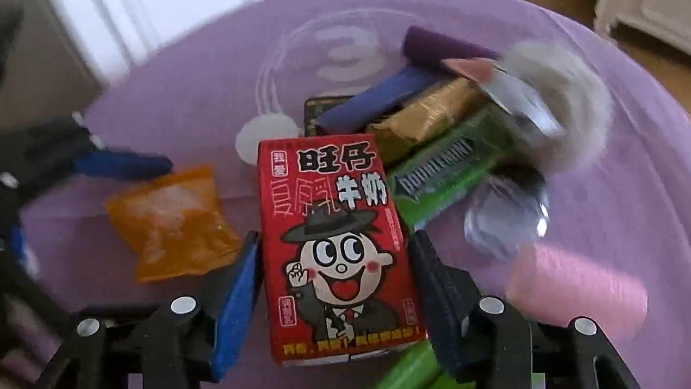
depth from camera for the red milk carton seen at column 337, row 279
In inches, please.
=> 3.9 inches.
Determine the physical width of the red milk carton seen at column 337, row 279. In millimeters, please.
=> 46 millimeters.
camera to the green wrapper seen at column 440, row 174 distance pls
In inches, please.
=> 6.2 inches.
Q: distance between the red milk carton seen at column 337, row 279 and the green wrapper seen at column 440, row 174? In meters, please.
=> 0.083 meters.
